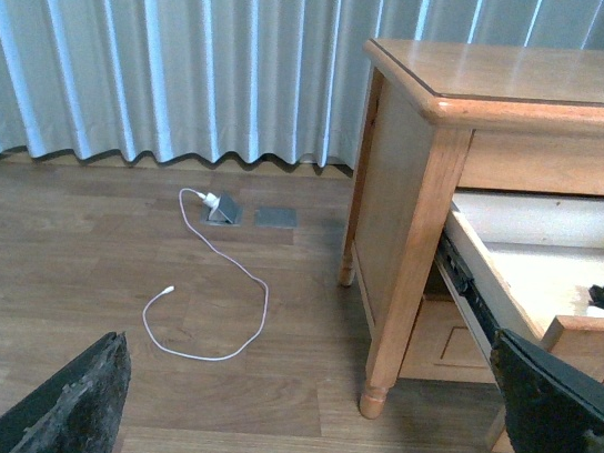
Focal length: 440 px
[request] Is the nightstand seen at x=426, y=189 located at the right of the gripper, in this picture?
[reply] Yes
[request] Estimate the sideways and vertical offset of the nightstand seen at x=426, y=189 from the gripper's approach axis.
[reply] Right by 16.9 cm; down by 9.8 cm
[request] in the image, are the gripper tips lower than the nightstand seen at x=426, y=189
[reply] Yes
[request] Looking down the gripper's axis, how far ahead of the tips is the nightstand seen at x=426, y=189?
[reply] 36.6 cm
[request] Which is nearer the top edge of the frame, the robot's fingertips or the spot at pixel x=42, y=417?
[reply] The robot's fingertips
